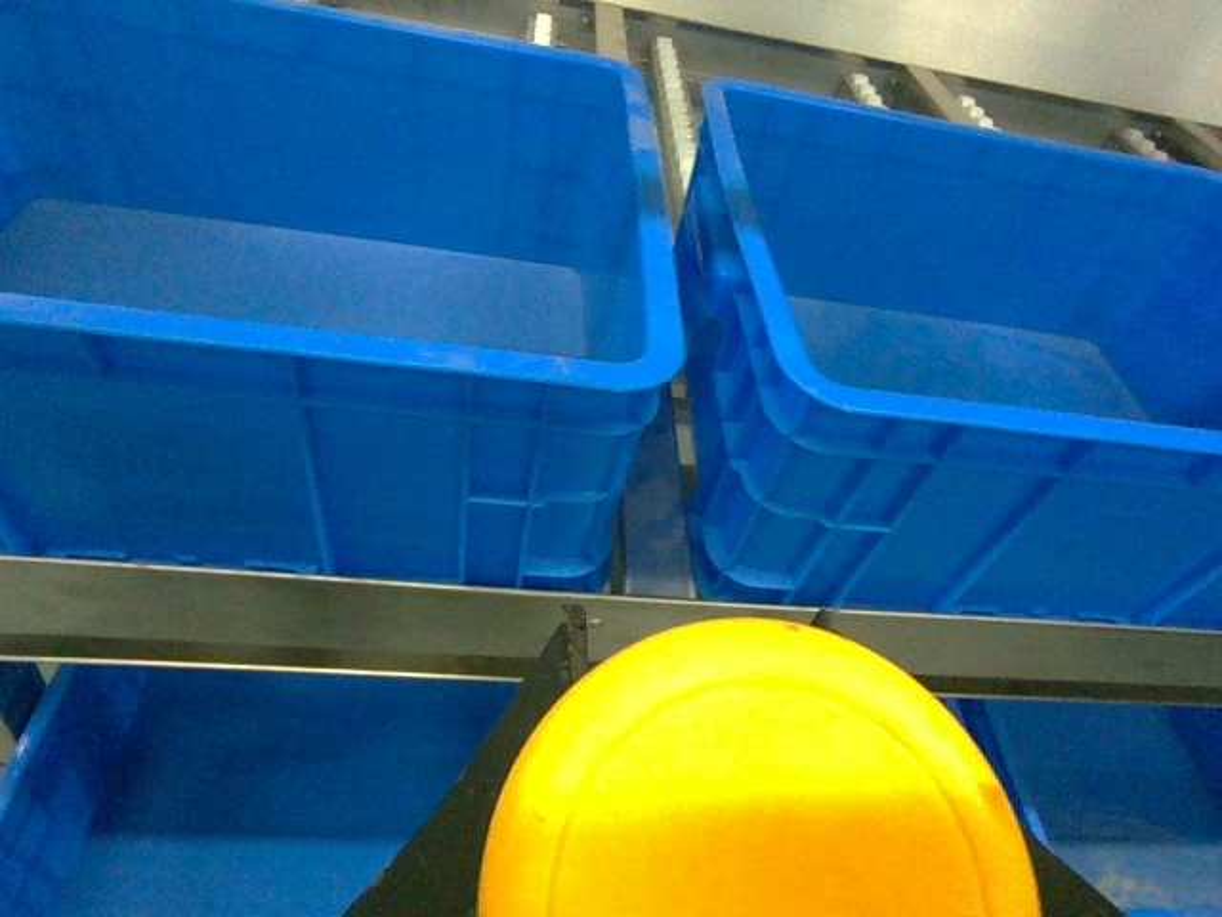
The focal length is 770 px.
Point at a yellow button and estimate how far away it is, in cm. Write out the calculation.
Location: (758, 774)
Opposite edges: (512, 767), (990, 767)
Size in pixels = 990 - 512 = 478 px
True size ~ 4.3 cm
Distance from the camera = focal length * true size / size in pixels = 770 * 4.3 / 478 = 6.9 cm
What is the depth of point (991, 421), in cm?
29.6
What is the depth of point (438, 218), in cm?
55.1
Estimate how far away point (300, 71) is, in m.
0.47
